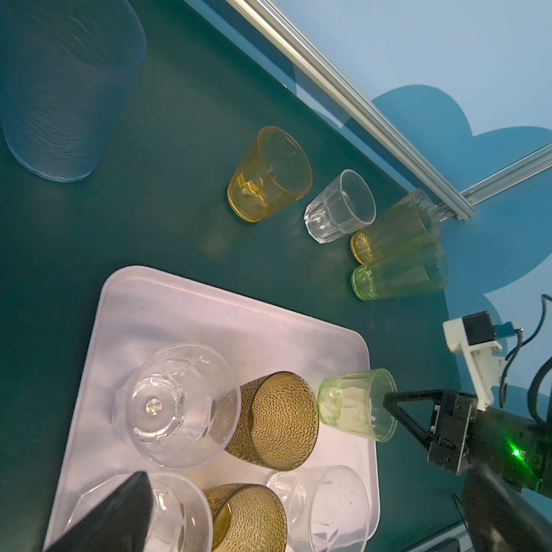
To centre the pale blue tumbler seen at (66,125), which direction would be counterproductive to pan, left or right? Right
Should the camera pan left to bring the tray seen at (158,309) to the centre of the shot? Yes
Looking at a transparency of this image from its reverse side, is the tray seen at (158,309) to the right or left? Right
